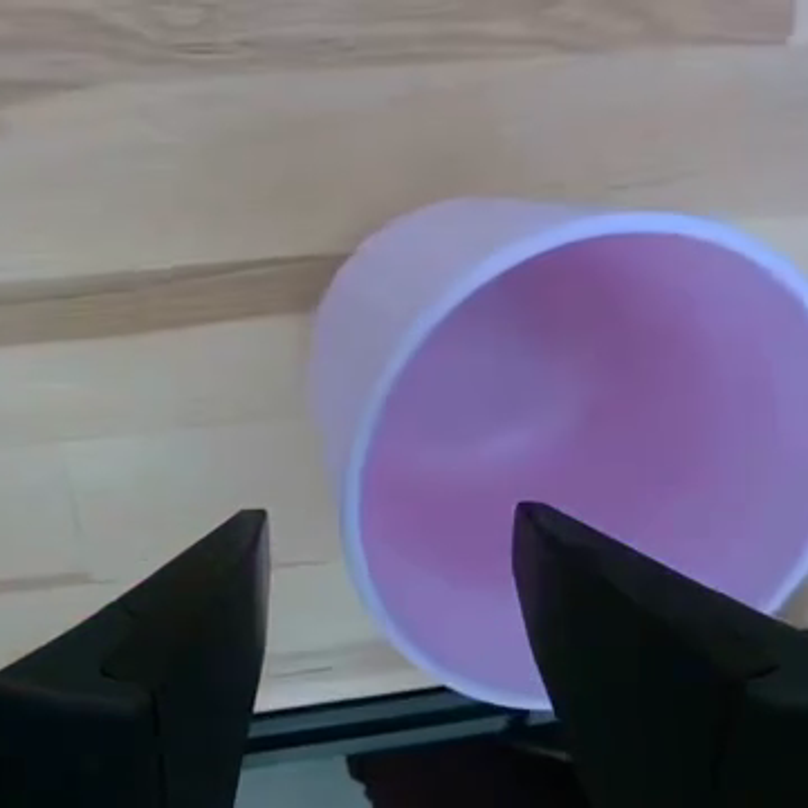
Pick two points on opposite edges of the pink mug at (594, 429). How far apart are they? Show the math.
Real size ≈ 8.7 cm
Opposite edges: (467, 694), (696, 219)
Apparent size = √((696 - 467)² + (694 - 219)²) = 527 px
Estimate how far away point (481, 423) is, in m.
0.21
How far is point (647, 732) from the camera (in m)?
0.07
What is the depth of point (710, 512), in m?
0.15
